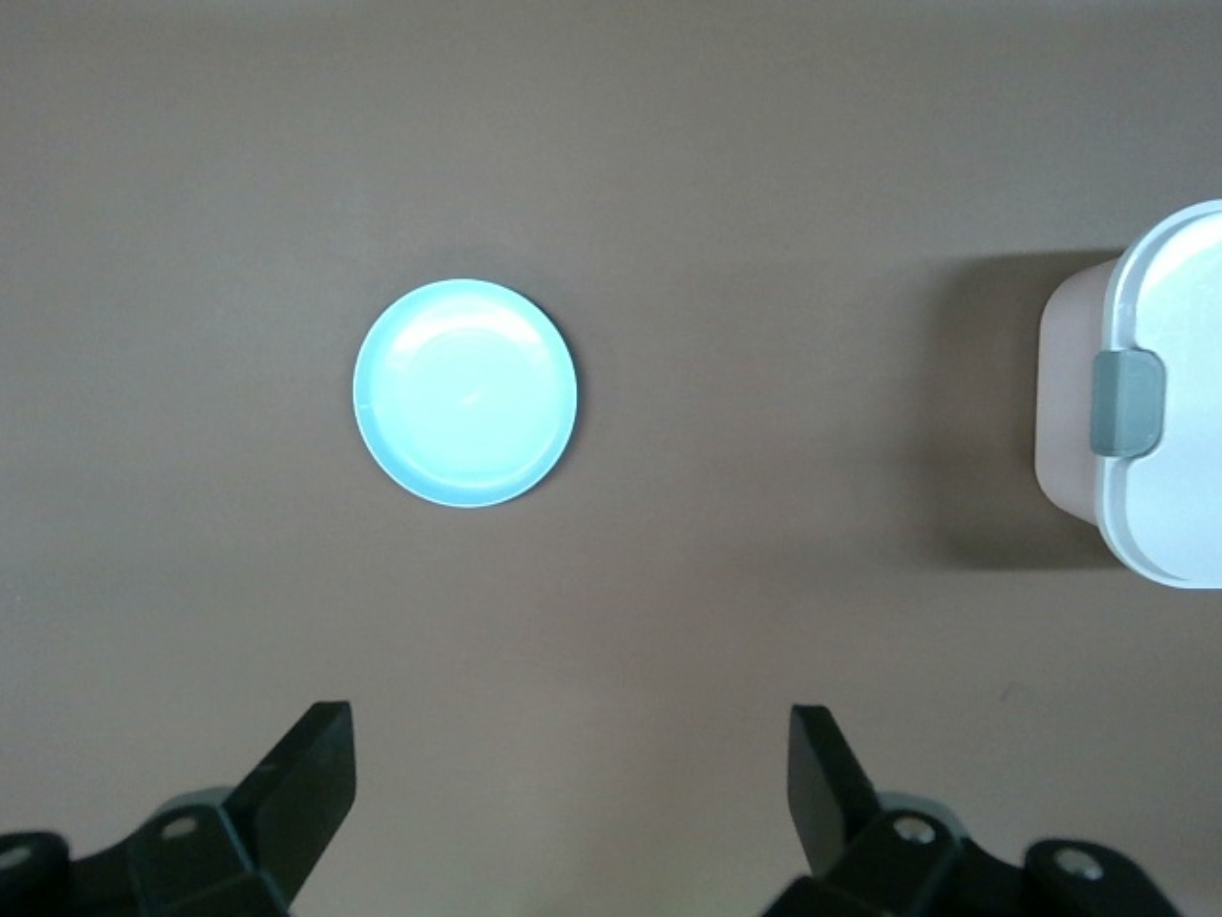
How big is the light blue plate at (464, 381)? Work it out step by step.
Actual size ≈ 18.6 cm
Edge pixels: (464, 279), (464, 507)
Apparent size = 507 − 279 = 228 px
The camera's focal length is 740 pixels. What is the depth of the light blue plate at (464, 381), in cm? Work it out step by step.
Distance = focal length × actual size ÷ apparent size = 740 × 18.6 ÷ 228 = 60.4 cm
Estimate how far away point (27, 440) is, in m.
0.644
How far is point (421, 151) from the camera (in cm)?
59.7
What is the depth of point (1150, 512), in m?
0.453
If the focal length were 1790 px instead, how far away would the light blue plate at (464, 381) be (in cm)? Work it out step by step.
Distance = focal length × actual size ÷ apparent size = 1790 × 18.6 ÷ 228 = 146.0 cm
